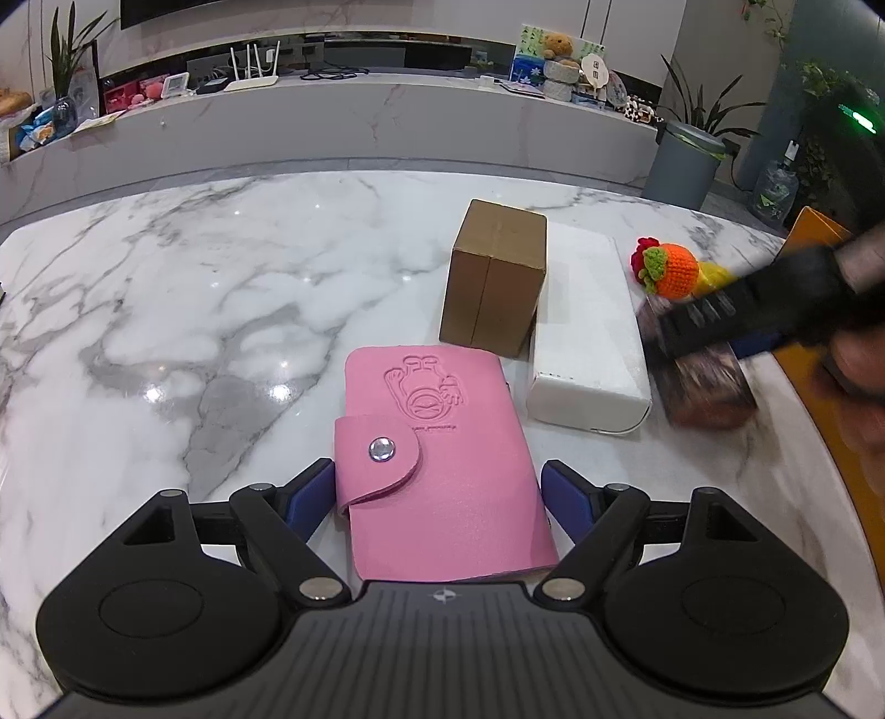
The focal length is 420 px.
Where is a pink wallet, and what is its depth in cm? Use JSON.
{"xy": [442, 469], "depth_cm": 13.8}
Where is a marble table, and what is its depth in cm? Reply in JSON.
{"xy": [194, 309], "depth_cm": 21.0}
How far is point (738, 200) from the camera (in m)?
1.76
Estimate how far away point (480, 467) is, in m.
0.14
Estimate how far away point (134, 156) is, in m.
1.07
